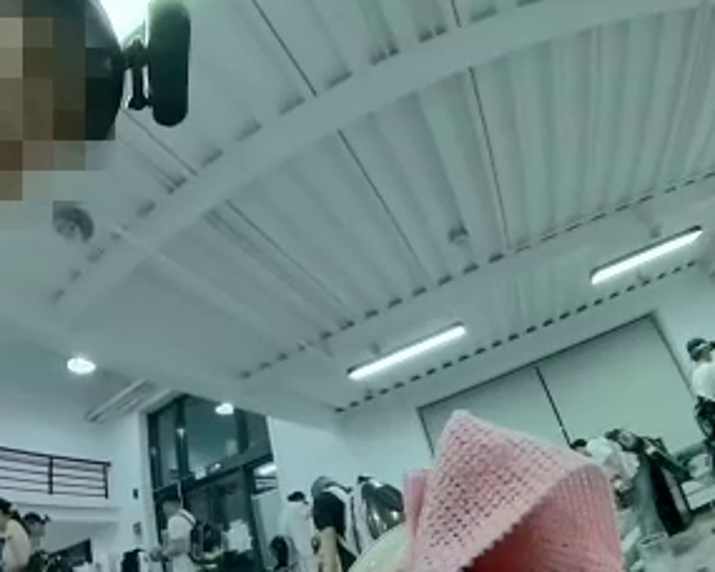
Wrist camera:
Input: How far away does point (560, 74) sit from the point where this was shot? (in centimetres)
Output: 189.6 centimetres.
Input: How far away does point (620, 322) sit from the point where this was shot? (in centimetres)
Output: 394.0 centimetres.
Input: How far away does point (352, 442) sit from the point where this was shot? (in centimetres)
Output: 472.7 centimetres.
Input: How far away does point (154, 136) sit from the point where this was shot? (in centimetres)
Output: 181.8 centimetres.
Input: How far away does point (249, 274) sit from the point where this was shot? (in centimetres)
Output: 274.1 centimetres.
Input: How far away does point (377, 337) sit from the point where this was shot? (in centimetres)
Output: 352.8 centimetres.
